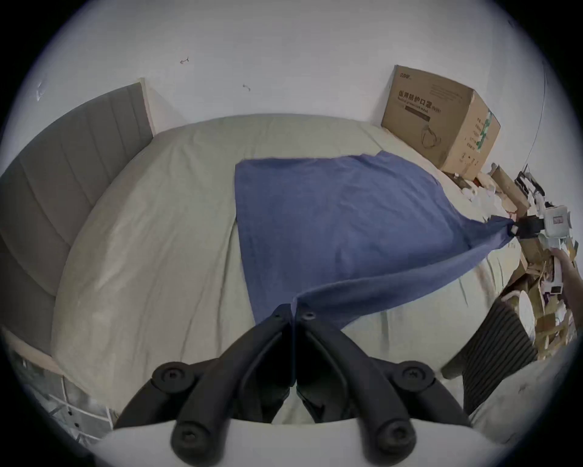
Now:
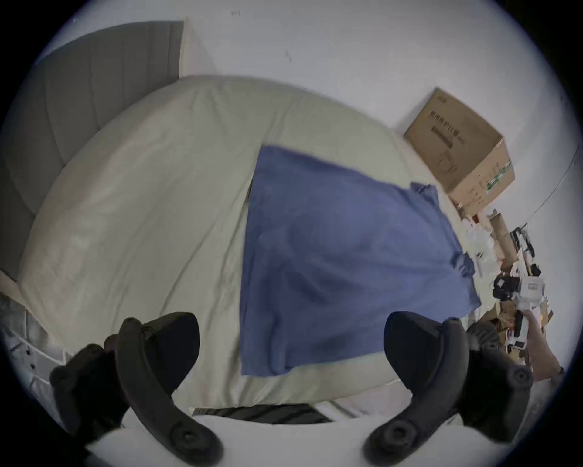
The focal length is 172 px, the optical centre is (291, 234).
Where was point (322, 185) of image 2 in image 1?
[300, 214]
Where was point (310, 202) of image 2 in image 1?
[291, 237]
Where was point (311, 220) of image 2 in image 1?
[294, 255]
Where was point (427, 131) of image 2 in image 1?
[401, 112]
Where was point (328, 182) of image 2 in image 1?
[307, 209]
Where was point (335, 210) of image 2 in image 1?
[318, 236]
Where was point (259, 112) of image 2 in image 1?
[230, 155]
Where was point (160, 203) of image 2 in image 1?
[161, 273]
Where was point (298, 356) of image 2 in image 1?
hidden
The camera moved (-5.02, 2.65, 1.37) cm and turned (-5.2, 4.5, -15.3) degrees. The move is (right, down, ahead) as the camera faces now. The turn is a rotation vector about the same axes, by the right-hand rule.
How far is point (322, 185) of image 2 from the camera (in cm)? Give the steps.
In image 1: (300, 214)
Lens distortion: small
Without the rotation = (300, 214) rotated by (5.2, -4.5, 15.3) degrees = (294, 200)
Parallax in x = 294 - 322 = -28 px
Pixels from centre = 294 - 291 = 3 px
Depth = (focal length × move right - pixels from centre × move ahead) / parallax = (172 × (-5.02) - 3 × 1.37) / (-28) = (-863.44 - 4.11) / (-28) = -867.55 / (-28) = 31.0 cm
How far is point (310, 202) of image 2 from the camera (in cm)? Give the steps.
In image 1: (291, 237)
Lens distortion: small
Without the rotation = (291, 237) rotated by (5.2, -4.5, 15.3) degrees = (279, 220)
Parallax in x = 279 - 310 = -31 px
Pixels from centre = 279 - 291 = -12 px
Depth = (focal length × move right - pixels from centre × move ahead) / parallax = (172 × (-5.02) - (-12) × 1.37) / (-31) = (-863.44 - (-16.44)) / (-31) = -847 / (-31) = 27.3 cm
